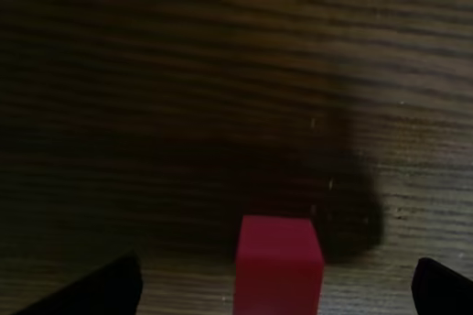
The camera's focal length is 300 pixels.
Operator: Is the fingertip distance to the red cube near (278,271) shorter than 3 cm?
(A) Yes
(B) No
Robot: A
